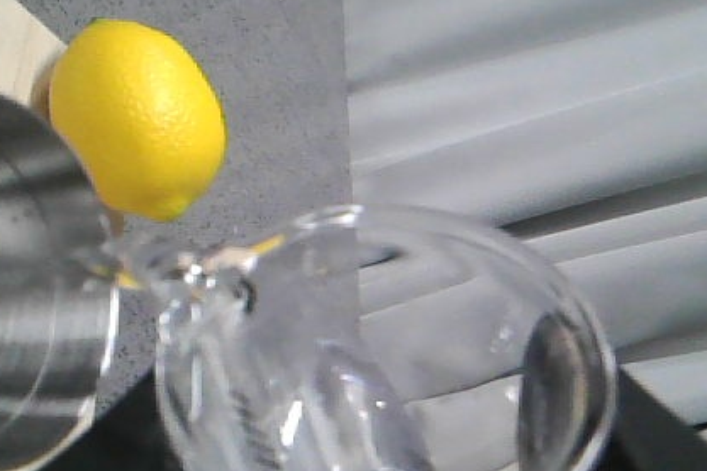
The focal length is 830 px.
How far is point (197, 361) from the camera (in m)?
0.101
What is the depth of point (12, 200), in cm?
11.6
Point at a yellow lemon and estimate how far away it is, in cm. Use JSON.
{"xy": [134, 107], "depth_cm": 32.0}
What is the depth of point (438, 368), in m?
0.119
